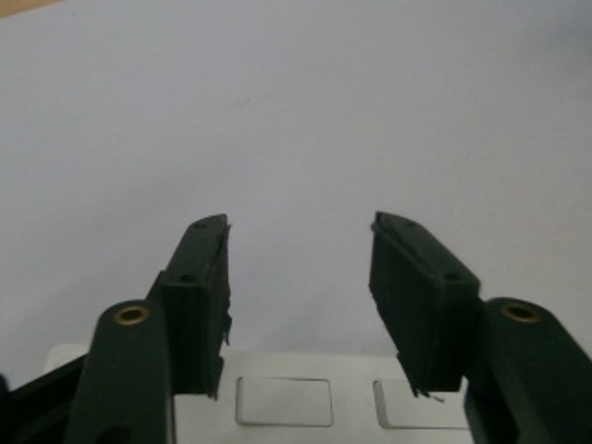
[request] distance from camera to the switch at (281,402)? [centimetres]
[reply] Around 12.4 cm.
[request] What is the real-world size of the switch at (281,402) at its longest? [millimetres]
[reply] Around 29 mm.
